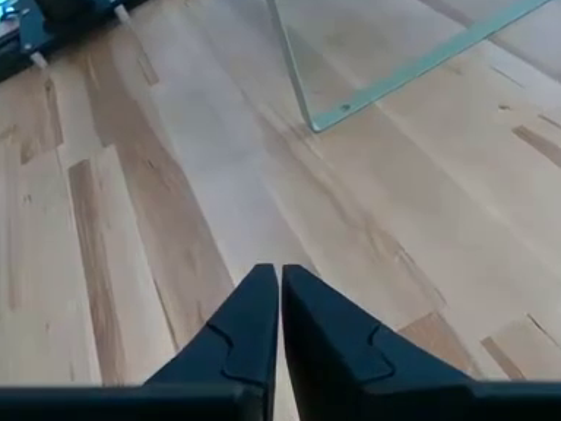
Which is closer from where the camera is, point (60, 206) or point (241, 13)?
point (60, 206)

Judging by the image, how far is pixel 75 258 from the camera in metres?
0.311

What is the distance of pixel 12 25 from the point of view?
0.577 m

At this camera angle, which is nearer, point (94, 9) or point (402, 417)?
point (402, 417)

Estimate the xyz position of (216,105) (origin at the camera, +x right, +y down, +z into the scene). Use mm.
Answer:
(-50, -82, 368)

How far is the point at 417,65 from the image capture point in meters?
0.332

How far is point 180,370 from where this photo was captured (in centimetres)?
6.0

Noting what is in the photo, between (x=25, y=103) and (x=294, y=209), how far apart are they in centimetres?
34.1

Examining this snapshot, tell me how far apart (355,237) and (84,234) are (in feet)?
0.617

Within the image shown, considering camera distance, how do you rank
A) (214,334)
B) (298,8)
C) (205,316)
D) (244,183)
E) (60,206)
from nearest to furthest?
1. (214,334)
2. (205,316)
3. (244,183)
4. (60,206)
5. (298,8)

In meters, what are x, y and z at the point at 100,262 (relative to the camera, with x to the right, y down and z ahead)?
(-0.119, 0.034, 0.302)

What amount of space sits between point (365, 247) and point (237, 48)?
0.772ft

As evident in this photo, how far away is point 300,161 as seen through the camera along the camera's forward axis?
0.308 m

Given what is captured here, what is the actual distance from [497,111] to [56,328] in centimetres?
29.4

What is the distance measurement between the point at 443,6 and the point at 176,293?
11.24 inches

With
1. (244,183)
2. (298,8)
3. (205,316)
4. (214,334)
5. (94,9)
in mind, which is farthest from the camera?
(94,9)

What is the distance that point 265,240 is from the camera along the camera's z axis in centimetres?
27.8

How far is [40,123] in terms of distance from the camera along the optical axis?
16.97 inches

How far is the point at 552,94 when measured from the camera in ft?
0.935

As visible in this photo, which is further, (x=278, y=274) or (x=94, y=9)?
(x=94, y=9)

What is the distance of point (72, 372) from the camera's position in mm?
258

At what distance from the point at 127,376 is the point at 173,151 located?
0.549 ft

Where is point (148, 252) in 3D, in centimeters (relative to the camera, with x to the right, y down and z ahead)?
(-8.5, 2.6, 29.6)
